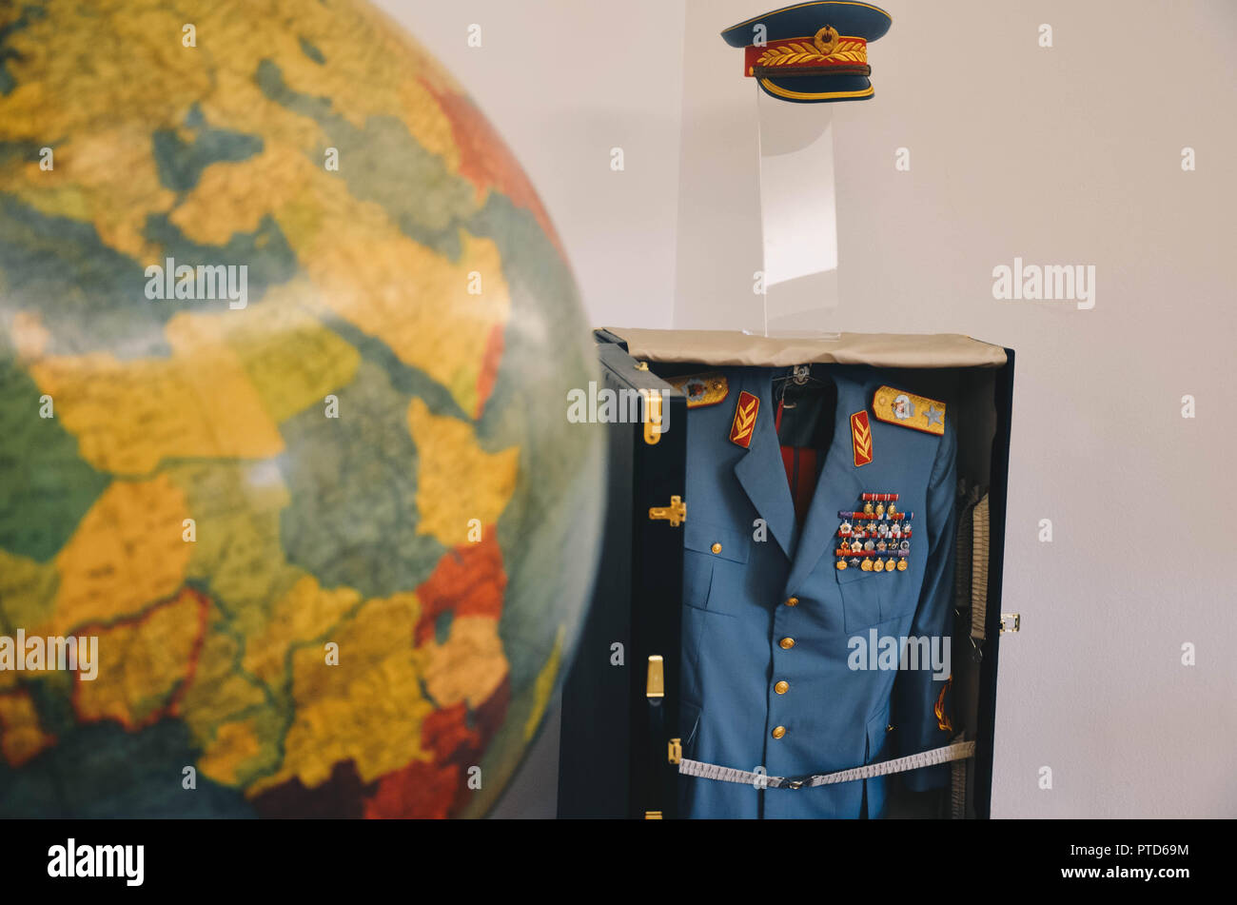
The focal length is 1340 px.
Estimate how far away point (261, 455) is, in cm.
112.5
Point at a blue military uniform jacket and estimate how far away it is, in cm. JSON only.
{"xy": [805, 606], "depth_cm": 211.0}
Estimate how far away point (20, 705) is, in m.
1.127
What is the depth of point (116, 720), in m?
1.137
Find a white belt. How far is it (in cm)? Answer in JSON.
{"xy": [830, 777], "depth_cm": 213.5}
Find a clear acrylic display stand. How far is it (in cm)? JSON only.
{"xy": [798, 217], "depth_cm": 230.2}
